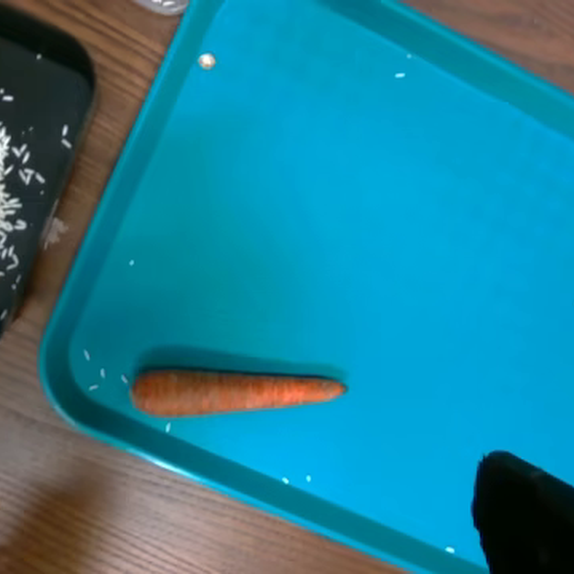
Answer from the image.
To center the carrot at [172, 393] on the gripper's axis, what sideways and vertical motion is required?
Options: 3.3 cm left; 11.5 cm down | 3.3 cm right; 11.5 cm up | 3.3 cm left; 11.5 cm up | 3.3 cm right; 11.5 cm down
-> 3.3 cm left; 11.5 cm down
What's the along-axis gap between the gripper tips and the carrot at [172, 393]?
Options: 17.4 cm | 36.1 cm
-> 17.4 cm
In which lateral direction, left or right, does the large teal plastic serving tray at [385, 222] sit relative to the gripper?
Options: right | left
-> right
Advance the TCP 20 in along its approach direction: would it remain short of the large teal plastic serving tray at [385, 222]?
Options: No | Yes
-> No
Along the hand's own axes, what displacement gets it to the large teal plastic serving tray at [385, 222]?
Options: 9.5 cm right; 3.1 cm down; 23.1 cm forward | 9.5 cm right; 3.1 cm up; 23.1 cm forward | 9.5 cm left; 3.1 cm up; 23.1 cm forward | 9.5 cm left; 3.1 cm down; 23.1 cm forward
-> 9.5 cm right; 3.1 cm down; 23.1 cm forward
